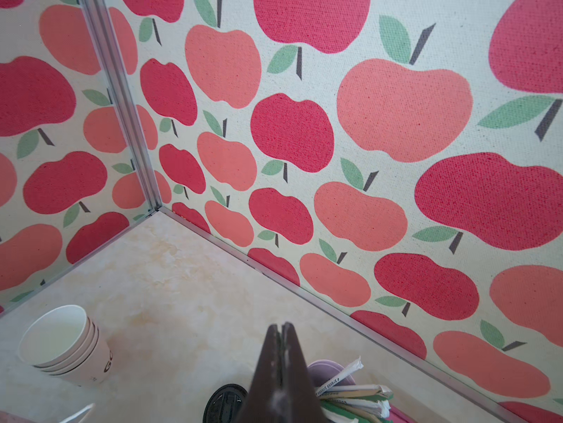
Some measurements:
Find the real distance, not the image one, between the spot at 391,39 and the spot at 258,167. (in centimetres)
33.3cm

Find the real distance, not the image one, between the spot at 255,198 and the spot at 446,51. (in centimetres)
44.2cm

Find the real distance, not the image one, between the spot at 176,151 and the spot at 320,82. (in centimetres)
46.5cm

